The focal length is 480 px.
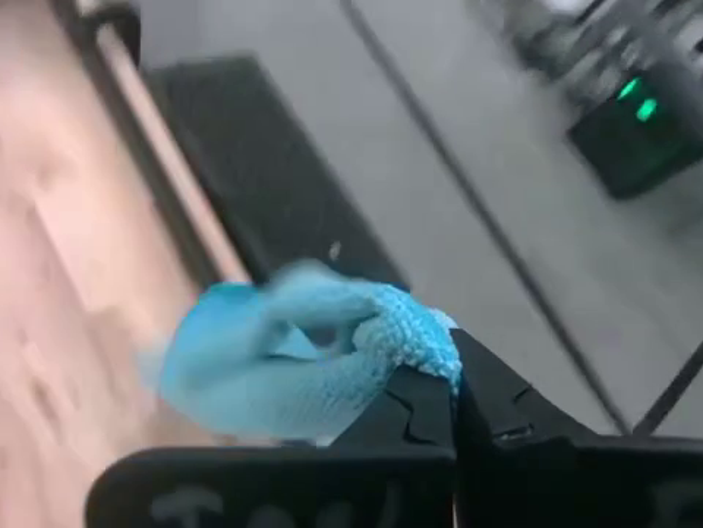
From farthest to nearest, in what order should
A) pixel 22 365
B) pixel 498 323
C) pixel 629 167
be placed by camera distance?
1. pixel 629 167
2. pixel 498 323
3. pixel 22 365

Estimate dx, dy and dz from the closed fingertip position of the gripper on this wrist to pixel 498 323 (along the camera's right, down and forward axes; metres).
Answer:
(0.529, 0.201, 1.619)

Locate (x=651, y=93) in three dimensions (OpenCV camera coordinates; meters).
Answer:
(1.439, -0.821, 2.167)

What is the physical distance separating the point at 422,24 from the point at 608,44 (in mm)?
1113

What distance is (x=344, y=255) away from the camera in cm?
87.7

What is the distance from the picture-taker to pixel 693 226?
100.11 inches

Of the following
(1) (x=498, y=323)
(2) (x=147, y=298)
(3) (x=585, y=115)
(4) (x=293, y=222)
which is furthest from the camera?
(3) (x=585, y=115)

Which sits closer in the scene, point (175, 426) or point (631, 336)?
point (175, 426)

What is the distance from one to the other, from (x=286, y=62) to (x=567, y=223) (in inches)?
56.09

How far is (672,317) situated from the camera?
86.06 inches

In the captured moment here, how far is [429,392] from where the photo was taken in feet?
0.242

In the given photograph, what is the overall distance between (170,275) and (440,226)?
1.448 meters

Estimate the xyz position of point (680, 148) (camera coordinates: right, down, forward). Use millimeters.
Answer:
(1563, -547, 2133)

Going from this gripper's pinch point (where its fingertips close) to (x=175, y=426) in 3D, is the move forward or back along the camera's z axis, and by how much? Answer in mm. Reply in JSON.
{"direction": "forward", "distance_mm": 306}

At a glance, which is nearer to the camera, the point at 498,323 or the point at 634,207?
the point at 498,323

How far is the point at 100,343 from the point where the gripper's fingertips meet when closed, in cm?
39.1

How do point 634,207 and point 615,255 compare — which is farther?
point 634,207

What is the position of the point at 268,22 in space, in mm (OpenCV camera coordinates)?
(-323, -950, 1899)

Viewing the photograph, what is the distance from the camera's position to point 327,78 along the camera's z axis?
1.896 metres

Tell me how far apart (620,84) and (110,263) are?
262.4 cm

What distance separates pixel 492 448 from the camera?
62mm

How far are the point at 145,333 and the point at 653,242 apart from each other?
8.690 feet

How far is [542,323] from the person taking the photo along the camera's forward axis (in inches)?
71.81

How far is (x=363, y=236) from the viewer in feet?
3.002

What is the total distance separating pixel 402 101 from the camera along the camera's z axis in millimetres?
2026

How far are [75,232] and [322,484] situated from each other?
0.484m

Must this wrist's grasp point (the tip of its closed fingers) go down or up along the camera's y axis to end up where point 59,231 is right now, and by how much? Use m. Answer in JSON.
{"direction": "up", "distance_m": 0.048}
